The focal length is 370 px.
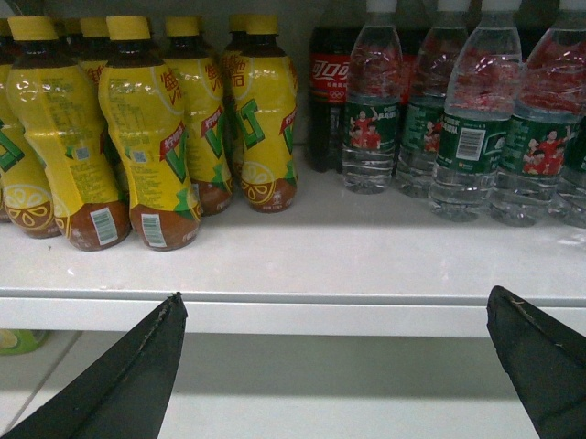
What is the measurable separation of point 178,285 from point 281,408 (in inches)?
10.63

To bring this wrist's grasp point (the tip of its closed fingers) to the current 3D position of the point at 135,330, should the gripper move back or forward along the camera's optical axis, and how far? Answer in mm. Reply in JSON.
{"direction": "back", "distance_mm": 18}

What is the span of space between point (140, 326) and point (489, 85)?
37.2cm

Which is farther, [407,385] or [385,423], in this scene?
[407,385]

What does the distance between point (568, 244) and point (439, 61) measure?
233 mm

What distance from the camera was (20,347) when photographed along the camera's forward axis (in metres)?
0.548

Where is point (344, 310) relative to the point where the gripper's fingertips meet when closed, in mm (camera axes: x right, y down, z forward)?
(28, 46, 204)

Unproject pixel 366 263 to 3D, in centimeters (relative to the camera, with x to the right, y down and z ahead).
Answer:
(6.3, 3.4, 34.8)

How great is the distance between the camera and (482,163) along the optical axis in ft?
1.223

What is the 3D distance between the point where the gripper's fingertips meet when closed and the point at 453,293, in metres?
0.247

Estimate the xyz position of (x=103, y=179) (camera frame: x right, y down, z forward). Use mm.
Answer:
(-182, -45, 341)

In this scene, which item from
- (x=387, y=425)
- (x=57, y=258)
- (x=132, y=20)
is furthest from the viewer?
(x=387, y=425)

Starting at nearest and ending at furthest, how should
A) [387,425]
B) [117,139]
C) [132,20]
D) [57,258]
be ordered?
[132,20] → [117,139] → [57,258] → [387,425]

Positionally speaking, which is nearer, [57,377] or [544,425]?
[544,425]

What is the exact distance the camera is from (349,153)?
0.459 meters

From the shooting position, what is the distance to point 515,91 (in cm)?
34.7

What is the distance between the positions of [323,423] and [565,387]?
455 mm

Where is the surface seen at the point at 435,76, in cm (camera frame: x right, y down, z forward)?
(14.7, -16.5, 39.5)

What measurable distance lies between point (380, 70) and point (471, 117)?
11.2 cm

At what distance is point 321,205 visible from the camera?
45.2 centimetres

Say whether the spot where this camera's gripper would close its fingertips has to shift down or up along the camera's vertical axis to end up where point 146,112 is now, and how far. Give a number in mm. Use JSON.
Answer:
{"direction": "up", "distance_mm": 115}

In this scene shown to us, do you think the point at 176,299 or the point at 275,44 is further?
the point at 275,44

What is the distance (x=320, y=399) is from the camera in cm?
50.3

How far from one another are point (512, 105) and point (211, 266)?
327 millimetres

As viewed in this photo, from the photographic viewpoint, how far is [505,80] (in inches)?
13.45

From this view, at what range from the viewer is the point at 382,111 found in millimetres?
419

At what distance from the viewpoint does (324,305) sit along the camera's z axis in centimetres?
30.5
